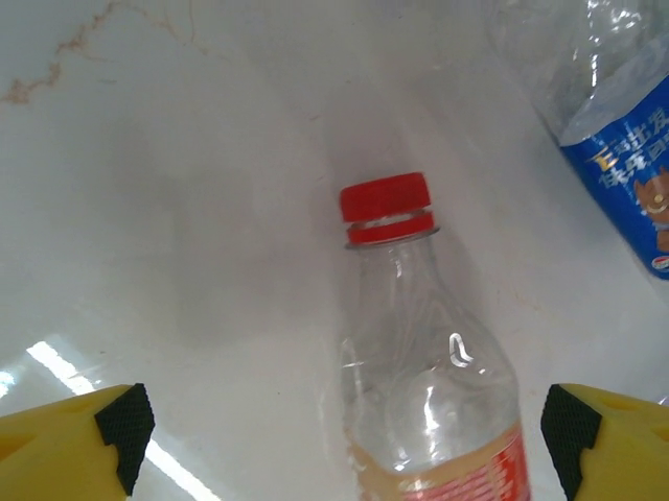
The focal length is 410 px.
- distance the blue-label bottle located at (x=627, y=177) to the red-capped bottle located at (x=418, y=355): 4 inches
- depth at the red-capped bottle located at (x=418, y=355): 5 inches
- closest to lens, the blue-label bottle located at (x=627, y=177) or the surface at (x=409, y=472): the surface at (x=409, y=472)
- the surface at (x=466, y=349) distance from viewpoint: 5 inches
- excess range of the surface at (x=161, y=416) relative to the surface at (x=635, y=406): 3 inches
